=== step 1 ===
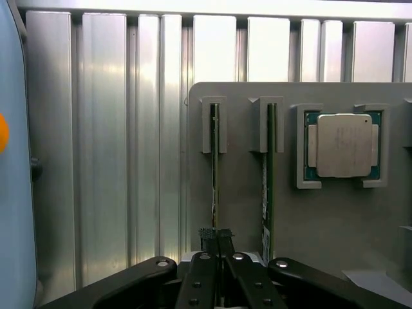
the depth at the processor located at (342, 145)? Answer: 170 mm.
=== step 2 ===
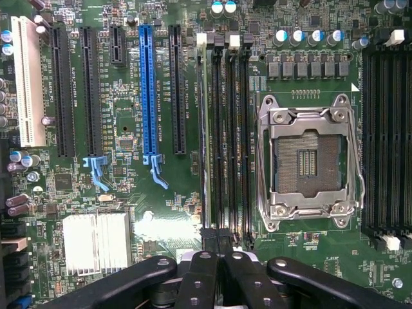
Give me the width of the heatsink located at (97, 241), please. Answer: 45 mm.
